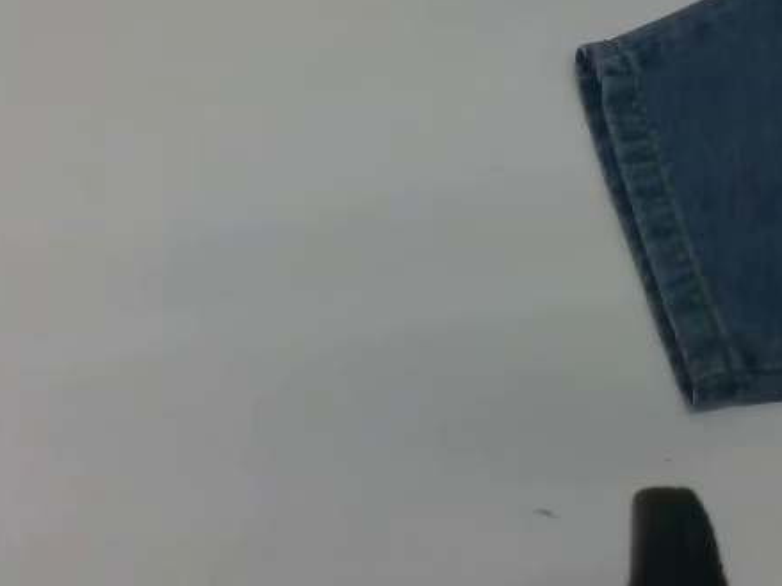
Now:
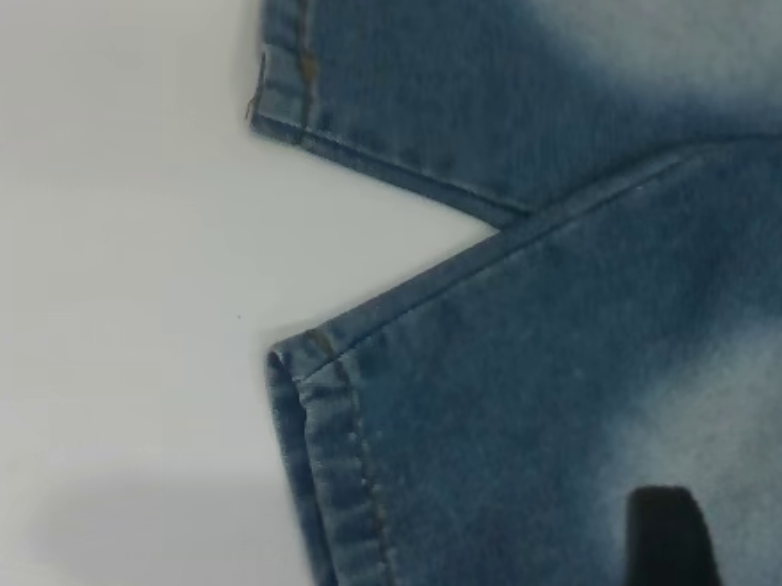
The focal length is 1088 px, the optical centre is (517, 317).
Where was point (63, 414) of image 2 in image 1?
[459, 110]
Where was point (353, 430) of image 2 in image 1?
[635, 99]
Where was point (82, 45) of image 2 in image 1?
out of view
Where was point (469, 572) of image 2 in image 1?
[718, 179]
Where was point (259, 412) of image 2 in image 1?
[572, 100]
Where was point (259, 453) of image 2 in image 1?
[575, 123]
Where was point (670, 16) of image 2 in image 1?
out of view
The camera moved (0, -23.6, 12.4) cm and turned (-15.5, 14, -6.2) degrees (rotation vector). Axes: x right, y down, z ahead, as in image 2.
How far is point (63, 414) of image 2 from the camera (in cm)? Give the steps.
In image 1: (459, 110)
Lens distortion: small
Without the rotation = (459, 110) rotated by (15.5, -14, 6.2) degrees = (207, -260)
Parallax in y = -260 − 414 = -674 px
Pixels from centre = -260 − 317 = -577 px
Depth = (focal length × move down − pixels from centre × move ahead) ÷ parallax = (1088 × (-23.6) − (-577) × 12.4) ÷ (-674) = (-25676.8 − (-7154.8)) ÷ (-674) = -18522 ÷ (-674) = 27.5 cm
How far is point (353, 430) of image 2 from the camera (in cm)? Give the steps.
In image 1: (635, 99)
Lens distortion: small
Without the rotation = (635, 99) rotated by (15.5, -14, 6.2) degrees = (408, -233)
Parallax in y = -233 − 430 = -663 px
Pixels from centre = -233 − 317 = -550 px
Depth = (focal length × move down − pixels from centre × move ahead) ÷ parallax = (1088 × (-23.6) − (-550) × 12.4) ÷ (-663) = (-25676.8 − (-6820)) ÷ (-663) = -18856.8 ÷ (-663) = 28.4 cm
